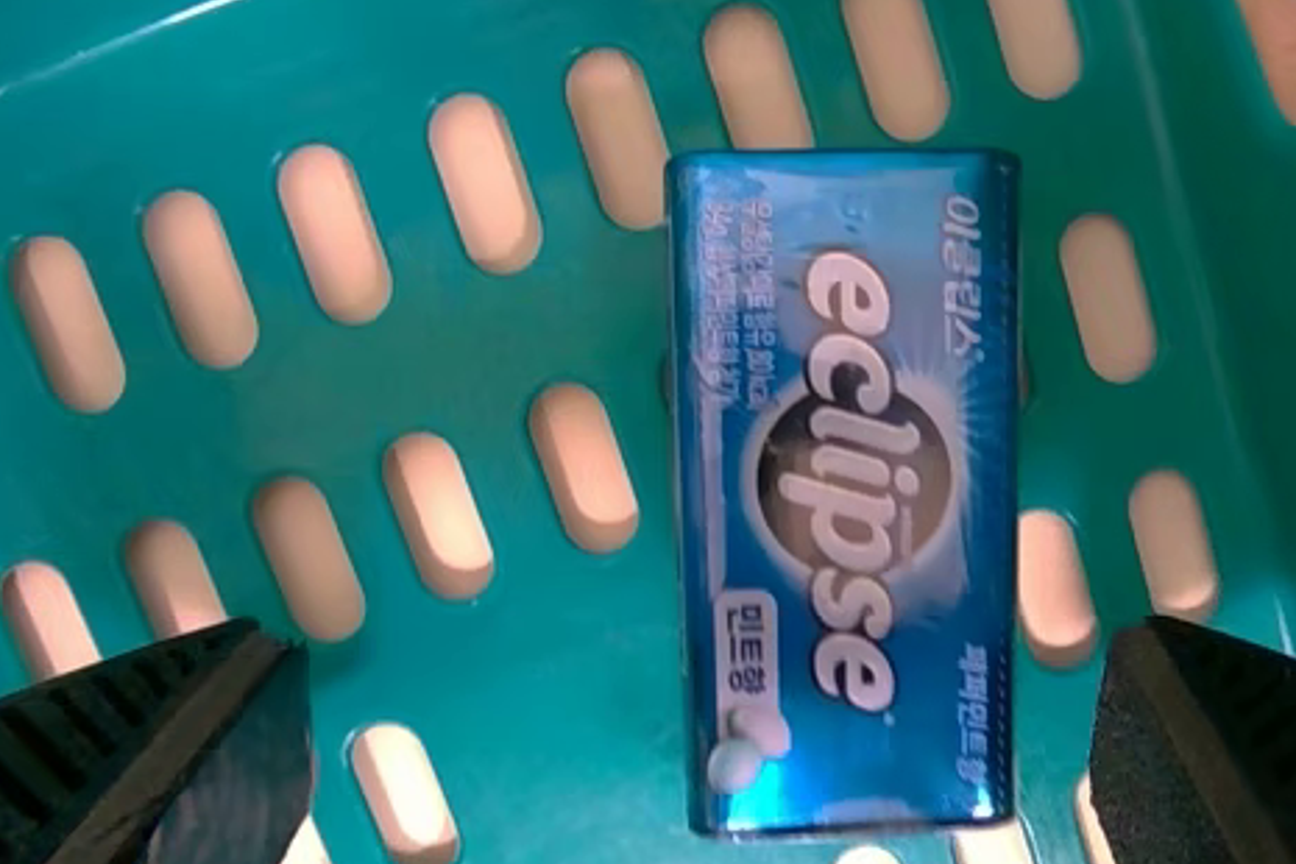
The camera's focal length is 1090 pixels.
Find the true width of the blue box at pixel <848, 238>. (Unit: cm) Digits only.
3.6
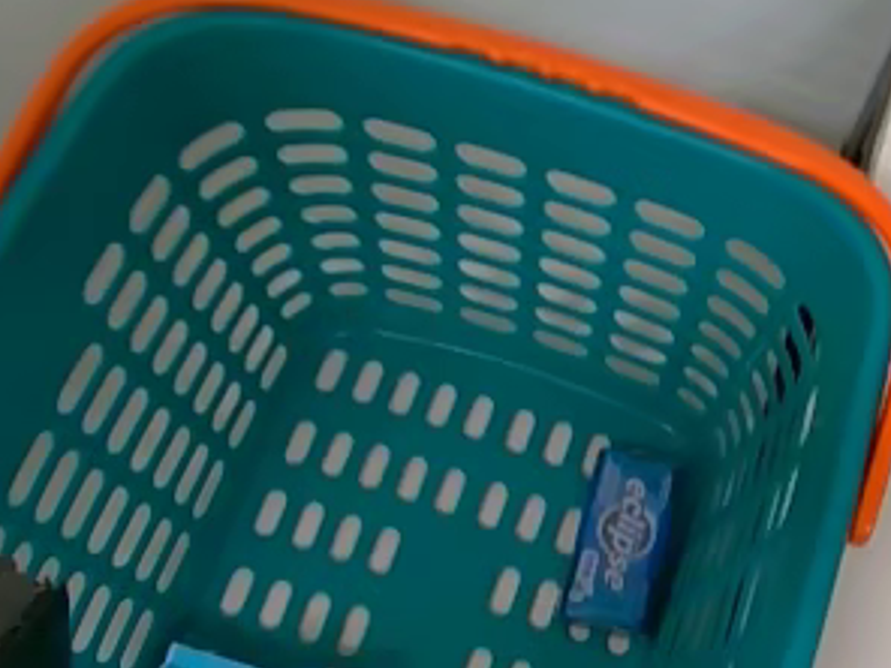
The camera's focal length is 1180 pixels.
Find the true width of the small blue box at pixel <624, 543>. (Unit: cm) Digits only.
3.6
